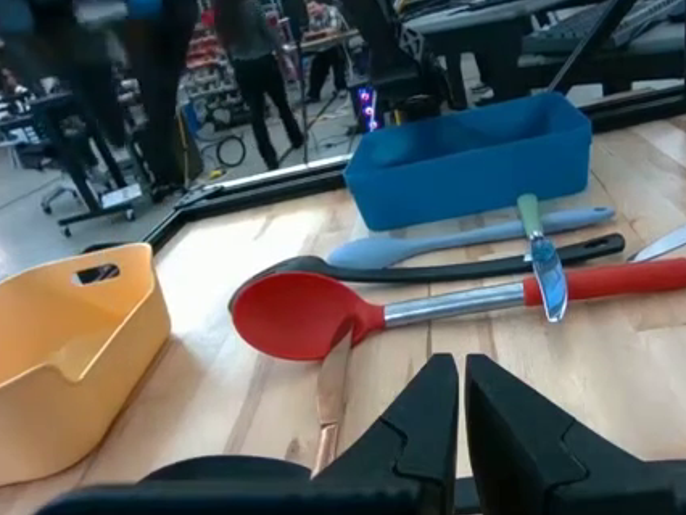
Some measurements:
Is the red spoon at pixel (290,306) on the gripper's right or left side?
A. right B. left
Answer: B
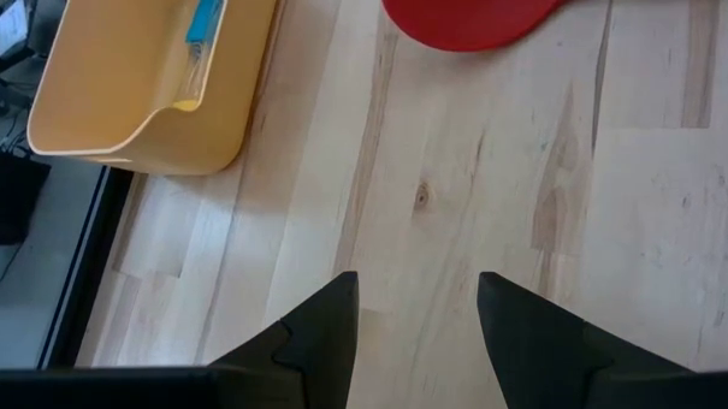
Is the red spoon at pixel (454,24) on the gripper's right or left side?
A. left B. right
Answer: B
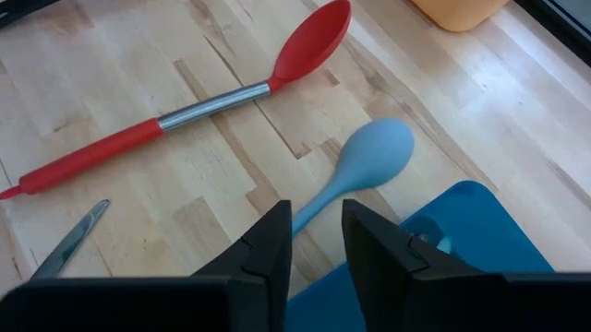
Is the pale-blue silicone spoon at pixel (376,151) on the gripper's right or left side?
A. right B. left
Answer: A
